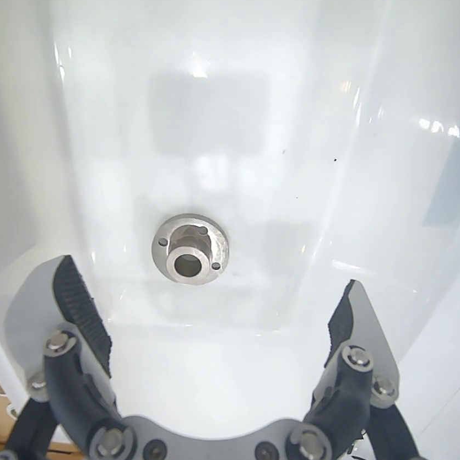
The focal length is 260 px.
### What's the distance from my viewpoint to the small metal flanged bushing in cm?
17.0 cm.

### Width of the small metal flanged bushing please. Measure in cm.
5.5 cm.

